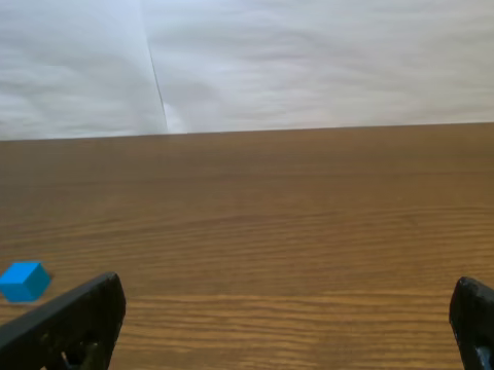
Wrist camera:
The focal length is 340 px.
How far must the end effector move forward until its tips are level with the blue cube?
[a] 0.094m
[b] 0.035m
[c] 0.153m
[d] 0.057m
[c] 0.153m
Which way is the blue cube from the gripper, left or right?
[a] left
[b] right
[a] left
